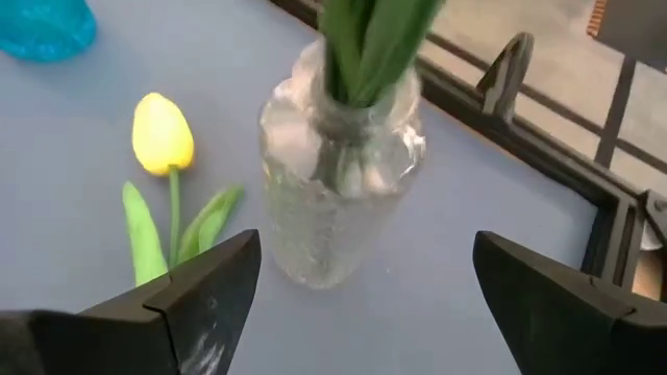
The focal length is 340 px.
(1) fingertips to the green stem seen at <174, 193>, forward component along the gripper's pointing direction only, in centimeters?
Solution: Estimated 9.2 centimeters.
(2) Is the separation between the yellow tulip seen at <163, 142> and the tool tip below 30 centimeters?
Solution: yes
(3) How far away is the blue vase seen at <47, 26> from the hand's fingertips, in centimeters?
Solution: I'd put it at 26.8 centimeters.
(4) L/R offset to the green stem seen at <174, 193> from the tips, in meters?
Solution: Best guess: 0.109 meters left.
